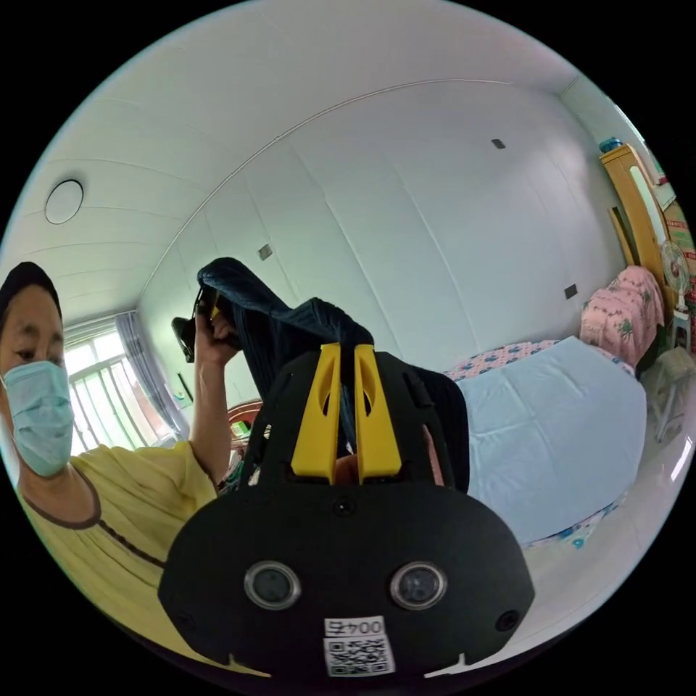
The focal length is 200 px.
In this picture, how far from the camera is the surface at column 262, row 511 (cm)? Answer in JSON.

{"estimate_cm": 4.2}

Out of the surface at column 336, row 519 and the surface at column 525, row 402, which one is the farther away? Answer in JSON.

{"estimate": "surface at column 525, row 402"}

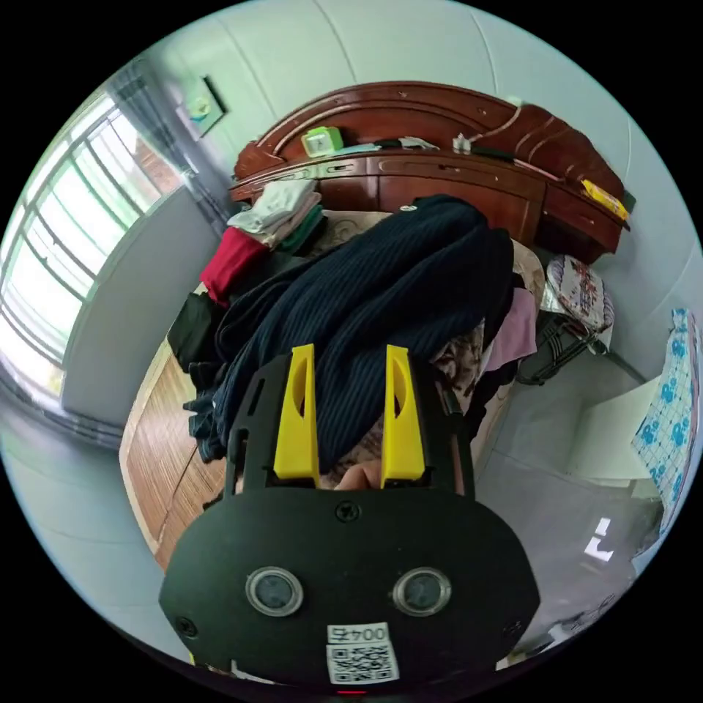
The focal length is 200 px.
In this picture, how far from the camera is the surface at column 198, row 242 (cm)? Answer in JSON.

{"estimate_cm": 131.9}

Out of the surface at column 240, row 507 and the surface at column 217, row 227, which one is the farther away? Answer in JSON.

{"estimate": "surface at column 217, row 227"}

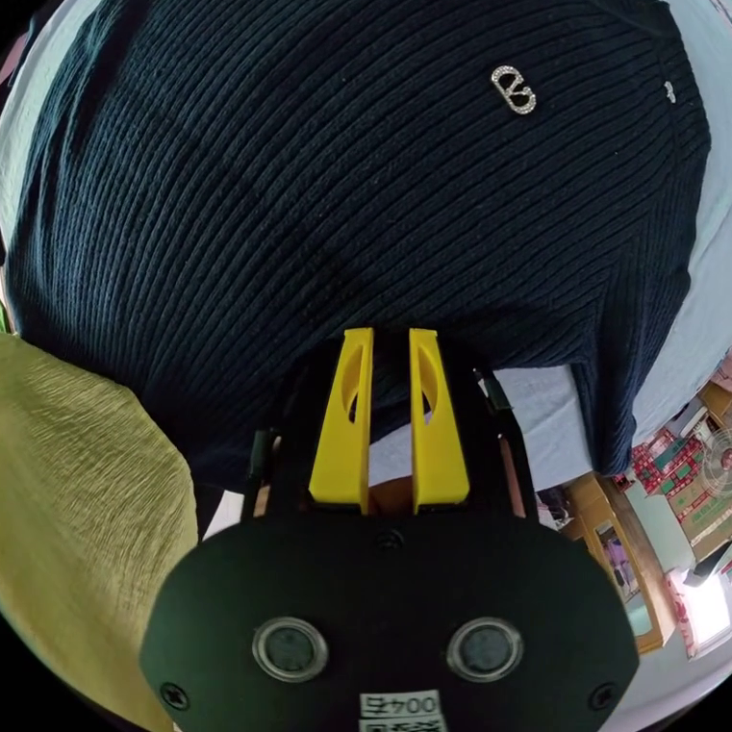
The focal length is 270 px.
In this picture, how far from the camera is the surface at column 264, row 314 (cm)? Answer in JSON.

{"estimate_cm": 13.4}

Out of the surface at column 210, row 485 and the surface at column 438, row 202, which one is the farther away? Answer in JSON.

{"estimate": "surface at column 210, row 485"}

